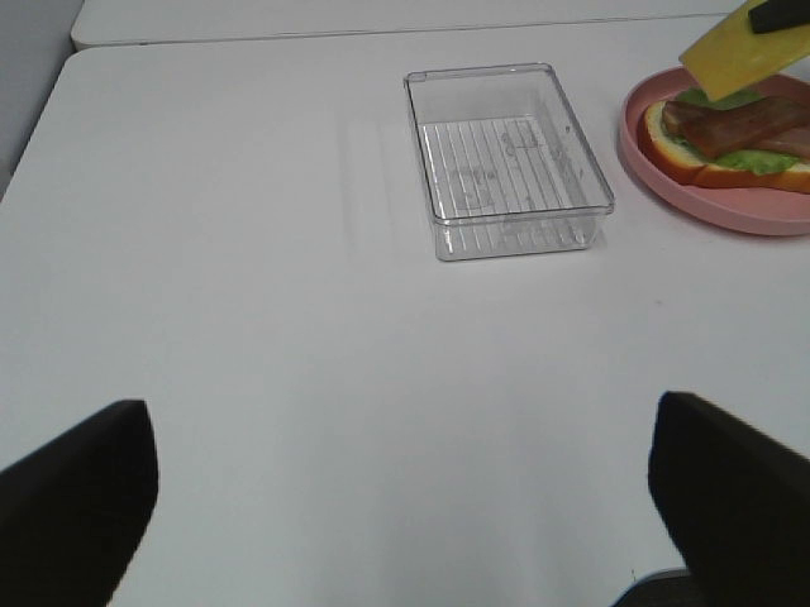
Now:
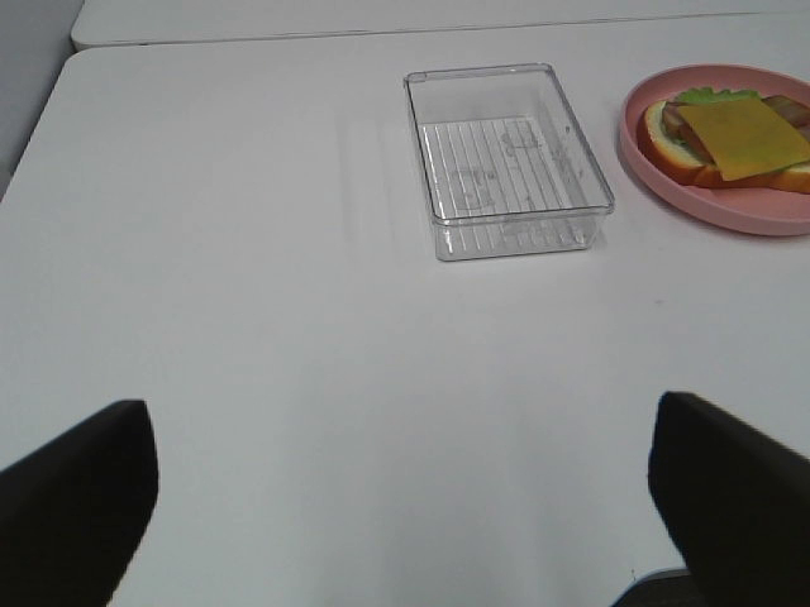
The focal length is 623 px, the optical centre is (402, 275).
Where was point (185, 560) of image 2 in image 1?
[186, 561]
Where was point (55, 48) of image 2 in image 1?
[54, 48]
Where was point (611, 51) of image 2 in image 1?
[611, 50]
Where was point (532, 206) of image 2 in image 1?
[532, 206]
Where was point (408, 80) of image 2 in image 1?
[408, 79]
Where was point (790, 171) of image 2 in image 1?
[790, 170]
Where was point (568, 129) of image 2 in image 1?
[569, 129]
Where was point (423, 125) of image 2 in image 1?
[423, 125]
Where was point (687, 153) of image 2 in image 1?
[688, 153]
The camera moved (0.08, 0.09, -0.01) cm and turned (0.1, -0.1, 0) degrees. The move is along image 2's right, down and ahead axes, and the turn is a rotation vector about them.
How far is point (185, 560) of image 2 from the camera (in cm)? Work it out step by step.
In image 1: (186, 561)
Lens distortion: small
Corrected for the turn = (186, 561) rotated by (-0.1, 0.1, 0) degrees = (187, 562)
Disparity in x = 187 − 185 = 2 px, too small to triangulate
Depth by eye ≈ 33.8 cm
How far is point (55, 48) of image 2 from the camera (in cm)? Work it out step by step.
In image 1: (54, 48)
Lens distortion: small
Corrected for the turn = (54, 48) rotated by (-0.1, 0.1, 0) degrees = (56, 49)
Disparity in x = 56 − 55 = 1 px, too small to triangulate
Depth by eye ≈ 65.1 cm
